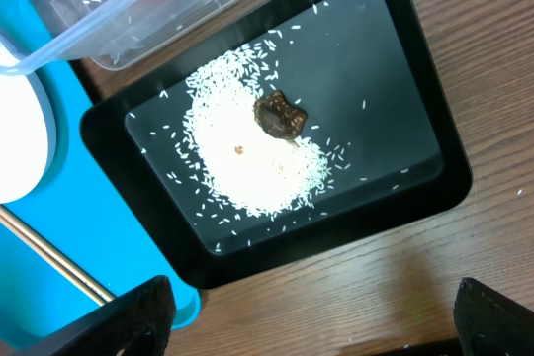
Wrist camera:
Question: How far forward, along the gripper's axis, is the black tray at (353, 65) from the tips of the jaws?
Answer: 7.6in

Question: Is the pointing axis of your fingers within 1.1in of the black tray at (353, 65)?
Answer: no

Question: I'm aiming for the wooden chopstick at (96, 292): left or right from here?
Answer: left

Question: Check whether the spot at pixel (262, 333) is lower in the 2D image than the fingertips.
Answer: yes

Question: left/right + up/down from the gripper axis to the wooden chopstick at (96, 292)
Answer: 10.1in to the left, then 8.2in down

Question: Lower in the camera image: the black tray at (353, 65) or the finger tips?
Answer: the finger tips

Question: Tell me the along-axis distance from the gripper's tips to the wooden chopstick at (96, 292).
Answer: 8.3in

